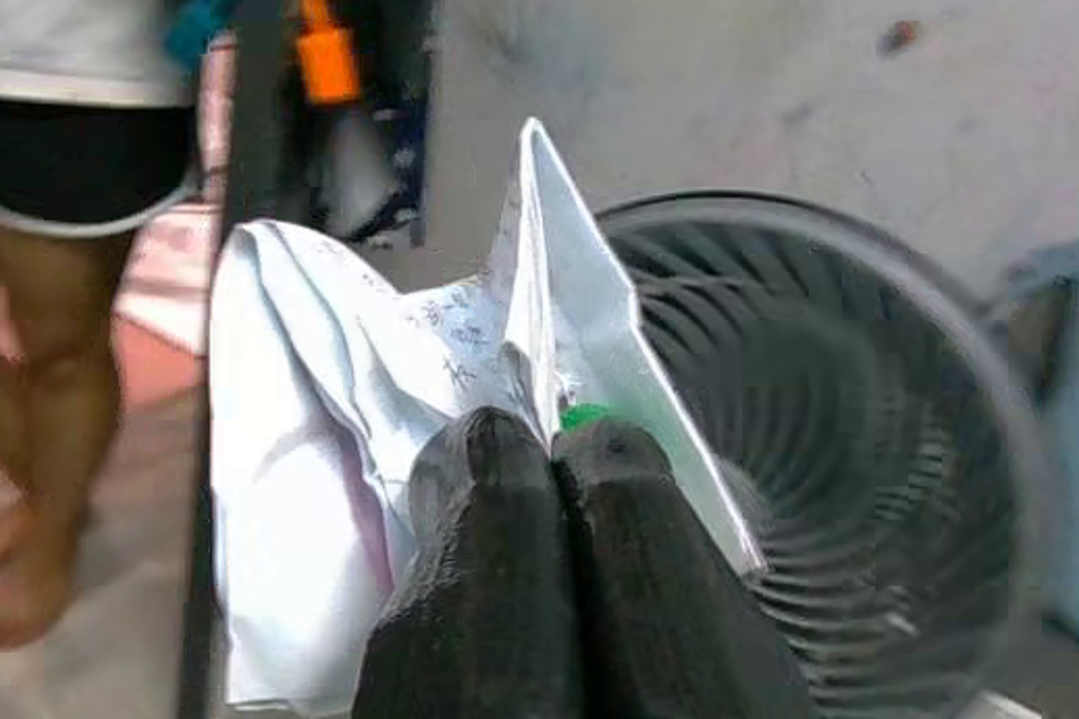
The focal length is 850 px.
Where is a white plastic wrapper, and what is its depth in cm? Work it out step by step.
Position in the image: (339, 373)
Endpoints: (215, 492), (645, 343)
Size in the image = √((645 − 215)² + (492 − 343)²) = 455 px
True size ≈ 6.7 cm
Depth = focal length × true size / size in the image = 850 × 6.7 / 455 = 12.5 cm
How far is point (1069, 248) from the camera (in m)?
0.915
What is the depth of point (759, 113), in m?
1.043
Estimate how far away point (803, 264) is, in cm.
32.2
